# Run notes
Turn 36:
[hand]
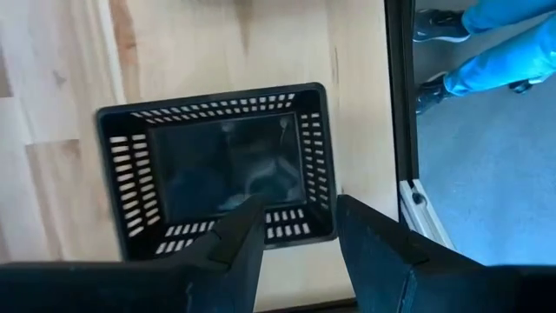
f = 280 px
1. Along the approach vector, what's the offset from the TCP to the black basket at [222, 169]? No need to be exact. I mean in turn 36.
~5 inches
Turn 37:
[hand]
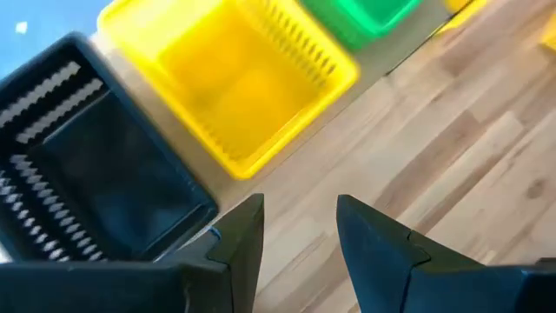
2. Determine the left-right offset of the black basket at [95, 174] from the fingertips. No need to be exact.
Left 6 inches
